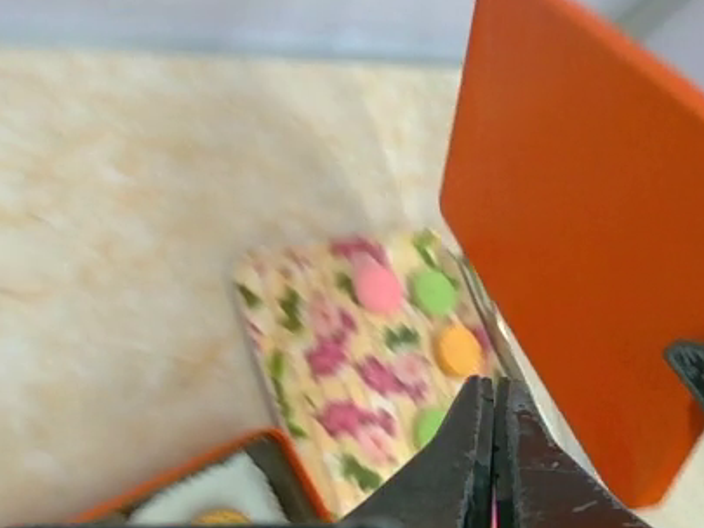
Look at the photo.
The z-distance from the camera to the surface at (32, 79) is 0.578 m.
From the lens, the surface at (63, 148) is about 0.566 m away.
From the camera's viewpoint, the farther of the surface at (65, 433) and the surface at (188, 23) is the surface at (188, 23).
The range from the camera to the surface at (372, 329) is 0.621 m.
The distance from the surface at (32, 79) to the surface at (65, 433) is 0.253 m.
